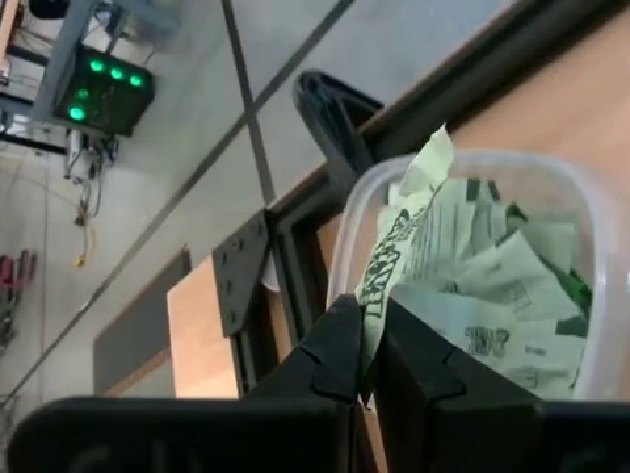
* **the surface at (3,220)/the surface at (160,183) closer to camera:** The surface at (160,183).
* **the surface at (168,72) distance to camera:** 2.57m.
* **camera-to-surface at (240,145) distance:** 1.85m.
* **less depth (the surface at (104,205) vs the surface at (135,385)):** The surface at (135,385).
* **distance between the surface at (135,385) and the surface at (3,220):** 3.66m.
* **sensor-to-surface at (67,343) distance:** 3.23m.
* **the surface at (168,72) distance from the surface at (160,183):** 0.71m.
